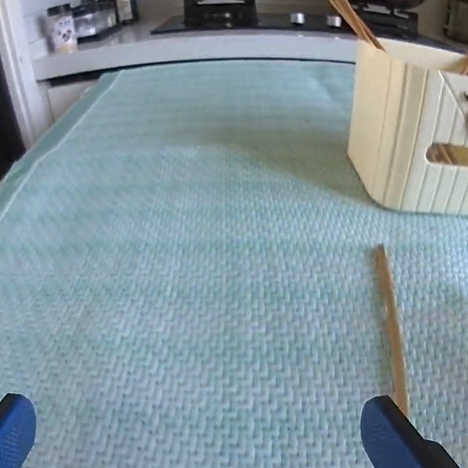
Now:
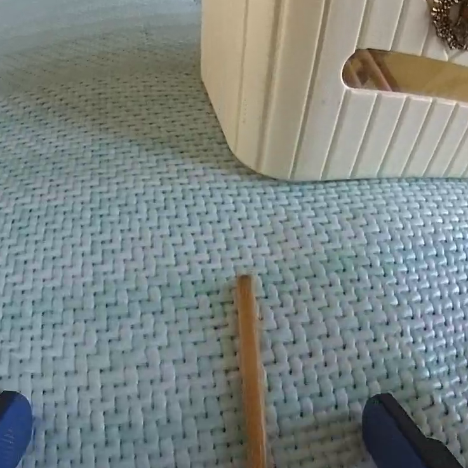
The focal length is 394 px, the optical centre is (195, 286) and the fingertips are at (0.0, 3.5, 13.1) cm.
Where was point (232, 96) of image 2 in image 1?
[372, 167]
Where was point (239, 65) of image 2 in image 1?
[377, 150]
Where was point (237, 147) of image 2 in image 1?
[372, 192]
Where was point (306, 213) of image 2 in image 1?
[407, 226]
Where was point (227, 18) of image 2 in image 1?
[370, 127]
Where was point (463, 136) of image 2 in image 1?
out of view
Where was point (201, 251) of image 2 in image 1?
[357, 236]
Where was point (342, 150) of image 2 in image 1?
[425, 196]
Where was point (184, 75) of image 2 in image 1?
[335, 150]
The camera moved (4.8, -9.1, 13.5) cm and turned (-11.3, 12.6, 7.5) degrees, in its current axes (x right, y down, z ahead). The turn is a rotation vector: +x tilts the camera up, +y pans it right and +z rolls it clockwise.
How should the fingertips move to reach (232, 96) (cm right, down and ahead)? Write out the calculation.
In image 1: (372, 167)
Lens distortion: too large to triangulate
Estimated depth ≈ 15.6 cm
Right of the camera ≈ 1.6 cm
Down from the camera ≈ -8.2 cm
From the fingertips = (right, down, depth) − fingertips = (1.6, -8.2, 15.6) − (0.0, 3.5, 13.1) = (1.6, -11.7, 2.5) cm
Between the fingers? no
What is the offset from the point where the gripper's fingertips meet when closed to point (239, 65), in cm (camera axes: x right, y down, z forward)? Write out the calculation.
In image 1: (377, 150)
Lens distortion: too large to triangulate
Estimated depth ≈ 13.9 cm
Right of the camera ≈ 1.7 cm
Down from the camera ≈ -8.8 cm
From the fingertips = (right, down, depth) − fingertips = (1.7, -8.8, 13.9) − (0.0, 3.5, 13.1) = (1.7, -12.3, 0.8) cm
Between the fingers? no
